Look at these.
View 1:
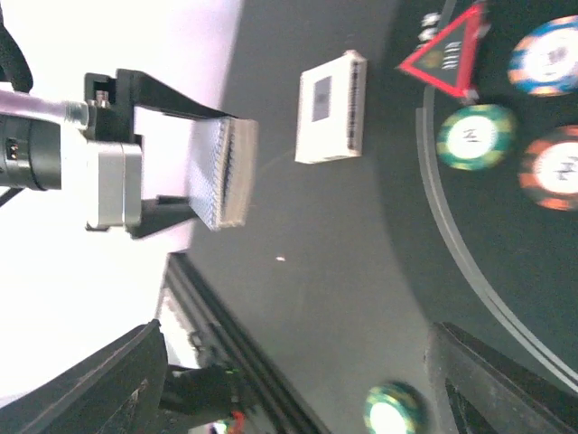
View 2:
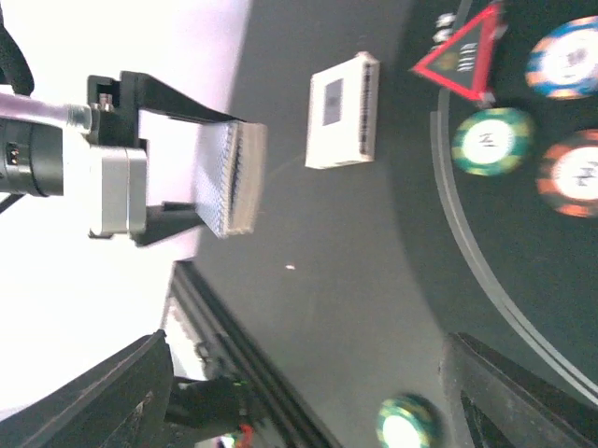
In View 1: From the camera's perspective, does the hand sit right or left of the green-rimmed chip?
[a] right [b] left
b
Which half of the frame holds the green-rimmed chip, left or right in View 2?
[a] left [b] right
b
